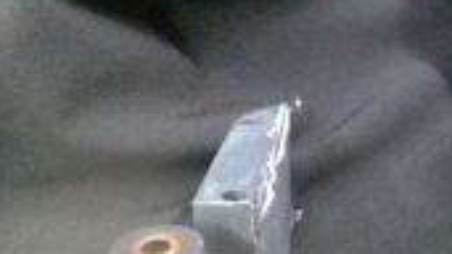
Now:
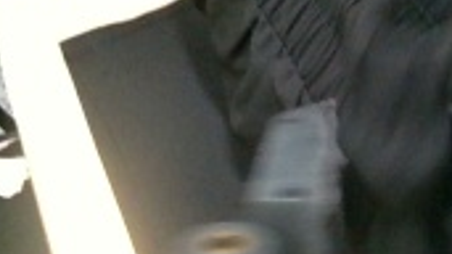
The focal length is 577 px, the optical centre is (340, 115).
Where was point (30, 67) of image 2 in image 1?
out of view
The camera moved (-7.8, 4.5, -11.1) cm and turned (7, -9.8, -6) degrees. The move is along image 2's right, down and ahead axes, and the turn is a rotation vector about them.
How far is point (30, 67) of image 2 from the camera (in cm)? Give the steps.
Match in image 1: out of view, so can't triangulate
Depth by eye ≈ 26.6 cm
